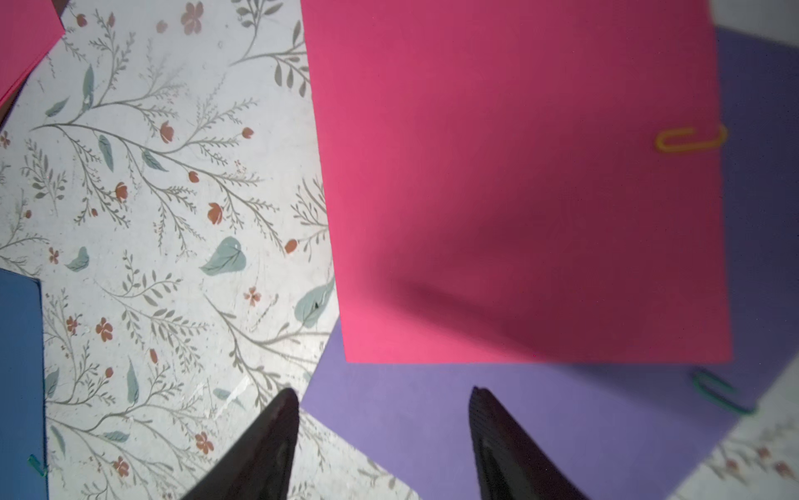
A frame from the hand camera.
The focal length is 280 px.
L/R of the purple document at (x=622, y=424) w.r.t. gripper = Right.
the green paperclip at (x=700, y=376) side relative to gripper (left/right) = Right.
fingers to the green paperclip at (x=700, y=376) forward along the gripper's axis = 1.0 cm.
